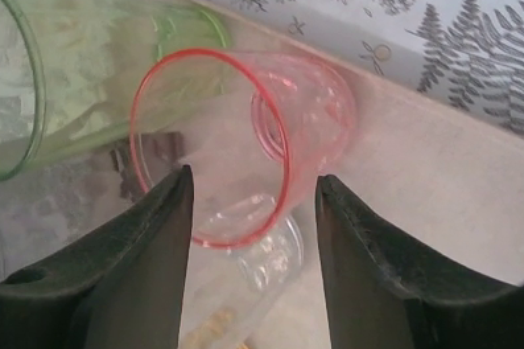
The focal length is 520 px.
Prompt: Which direction word would mislead someone about where the green tumbler near (36, 68) is relative to the red-rimmed translucent pink tumbler near (255, 120), right or left?
Response: right

Prompt: If the camera pans left, does the green tumbler near (36, 68) leave the frame later or earlier than whatever is at the centre right now?
Response: later

